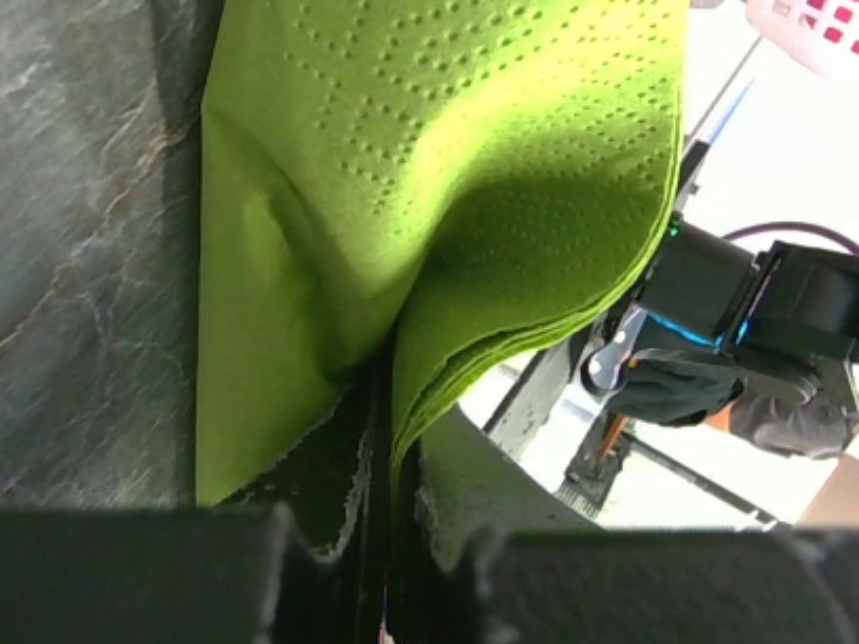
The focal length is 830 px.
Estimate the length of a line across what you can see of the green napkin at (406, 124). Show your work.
Physical size ≈ 5.1 cm
Opposite edges: (203, 121), (678, 129)
Size in the image = √((678 − 203)² + (129 − 121)²) = 475 px
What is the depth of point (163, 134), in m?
0.087
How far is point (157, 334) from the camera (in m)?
0.104
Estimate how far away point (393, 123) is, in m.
0.084
